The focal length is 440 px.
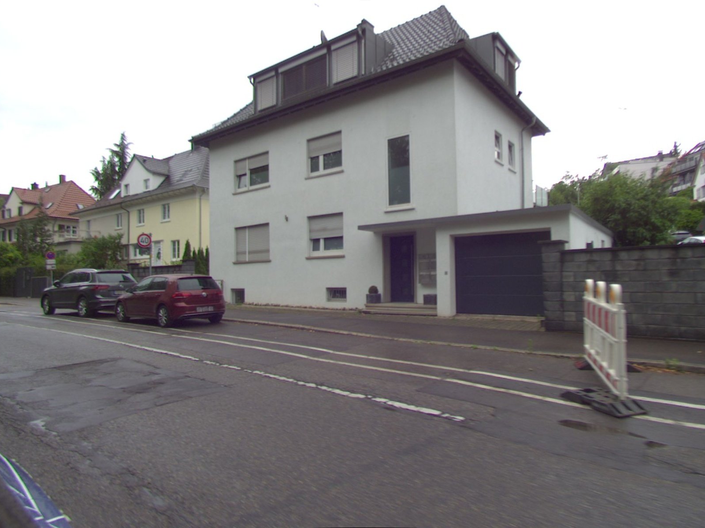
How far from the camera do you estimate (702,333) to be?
24.4 ft

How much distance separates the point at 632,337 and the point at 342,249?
1182 centimetres

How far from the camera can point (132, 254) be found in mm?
37080

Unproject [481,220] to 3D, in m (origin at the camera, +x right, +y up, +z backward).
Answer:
(3.45, 1.14, -11.59)

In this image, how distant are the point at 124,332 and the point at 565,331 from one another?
34.3 feet

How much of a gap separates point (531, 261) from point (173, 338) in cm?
890

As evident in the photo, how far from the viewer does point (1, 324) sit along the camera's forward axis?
1404cm

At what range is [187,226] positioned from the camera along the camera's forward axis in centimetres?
3222

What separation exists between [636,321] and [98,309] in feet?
51.9

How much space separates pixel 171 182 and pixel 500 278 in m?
31.5

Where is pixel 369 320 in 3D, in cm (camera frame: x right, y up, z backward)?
(50, -152, -1216)

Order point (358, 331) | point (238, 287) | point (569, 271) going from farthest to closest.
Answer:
1. point (238, 287)
2. point (358, 331)
3. point (569, 271)

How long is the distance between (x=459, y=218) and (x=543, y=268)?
2.49 metres

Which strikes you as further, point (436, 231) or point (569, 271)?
point (436, 231)

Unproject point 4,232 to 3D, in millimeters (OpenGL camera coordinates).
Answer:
(-39331, 3499, -51223)

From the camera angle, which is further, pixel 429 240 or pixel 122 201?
pixel 122 201

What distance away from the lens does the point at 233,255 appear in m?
19.6

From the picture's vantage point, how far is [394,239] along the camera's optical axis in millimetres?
14590

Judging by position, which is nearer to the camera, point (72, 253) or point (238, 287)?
point (238, 287)

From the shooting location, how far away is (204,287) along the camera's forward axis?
40.7ft

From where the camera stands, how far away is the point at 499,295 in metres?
11.6

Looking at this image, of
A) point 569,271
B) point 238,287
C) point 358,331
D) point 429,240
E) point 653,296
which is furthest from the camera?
point 238,287

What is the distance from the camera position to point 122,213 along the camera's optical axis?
1491 inches
